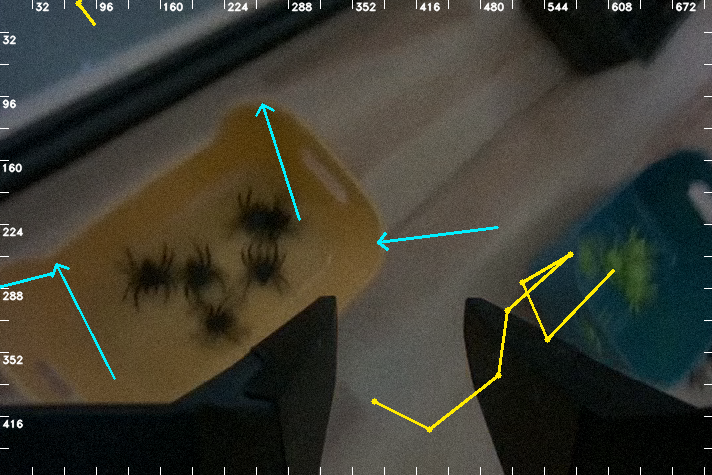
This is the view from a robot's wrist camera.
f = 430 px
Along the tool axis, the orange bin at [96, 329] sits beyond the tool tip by 8.1 centimetres.
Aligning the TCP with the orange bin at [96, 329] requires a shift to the left.
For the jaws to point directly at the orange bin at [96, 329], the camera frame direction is down.
